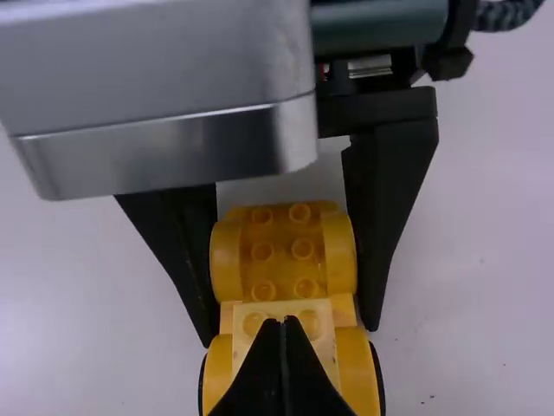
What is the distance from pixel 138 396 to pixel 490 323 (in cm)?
14.3

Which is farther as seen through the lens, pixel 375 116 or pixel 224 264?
pixel 224 264

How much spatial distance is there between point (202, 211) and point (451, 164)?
0.126m

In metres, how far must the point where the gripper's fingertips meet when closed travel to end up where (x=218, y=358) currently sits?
0.028

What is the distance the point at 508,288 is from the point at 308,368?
11.8cm

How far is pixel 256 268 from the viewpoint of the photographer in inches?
4.82

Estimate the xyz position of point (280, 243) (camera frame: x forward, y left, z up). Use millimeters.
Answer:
(125, -1, -12)

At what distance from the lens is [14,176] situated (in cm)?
19.6

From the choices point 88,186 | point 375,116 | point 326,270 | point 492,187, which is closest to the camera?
point 88,186

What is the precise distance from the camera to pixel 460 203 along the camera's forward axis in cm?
16.1

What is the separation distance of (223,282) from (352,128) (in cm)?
6.8

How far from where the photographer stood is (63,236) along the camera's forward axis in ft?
0.568

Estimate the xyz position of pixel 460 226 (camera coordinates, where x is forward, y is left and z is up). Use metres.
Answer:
(0.156, -0.084, -0.007)

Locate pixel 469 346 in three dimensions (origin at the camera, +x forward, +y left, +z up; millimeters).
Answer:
(131, -75, -52)

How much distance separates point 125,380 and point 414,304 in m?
0.122

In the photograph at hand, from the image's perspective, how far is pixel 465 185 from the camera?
6.52 inches

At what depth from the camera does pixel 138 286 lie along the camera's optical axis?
0.513 ft

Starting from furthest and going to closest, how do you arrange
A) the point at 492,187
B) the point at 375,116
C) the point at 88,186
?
the point at 492,187
the point at 375,116
the point at 88,186

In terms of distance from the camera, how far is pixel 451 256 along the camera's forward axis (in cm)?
14.9

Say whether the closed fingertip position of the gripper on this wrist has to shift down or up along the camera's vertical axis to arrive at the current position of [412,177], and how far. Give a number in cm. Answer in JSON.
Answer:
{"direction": "up", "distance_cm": 4.5}

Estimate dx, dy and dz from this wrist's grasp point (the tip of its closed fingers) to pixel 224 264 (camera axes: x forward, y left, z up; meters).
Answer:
(0.025, 0.020, 0.016)

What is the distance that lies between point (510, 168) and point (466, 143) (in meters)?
0.024

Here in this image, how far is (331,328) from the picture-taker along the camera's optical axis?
0.105 metres

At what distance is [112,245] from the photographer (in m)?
0.168

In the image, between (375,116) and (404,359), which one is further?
(404,359)

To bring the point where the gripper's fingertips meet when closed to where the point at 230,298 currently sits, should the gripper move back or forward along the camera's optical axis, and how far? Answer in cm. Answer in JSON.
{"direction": "forward", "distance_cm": 2.8}

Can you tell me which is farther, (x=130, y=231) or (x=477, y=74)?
(x=477, y=74)
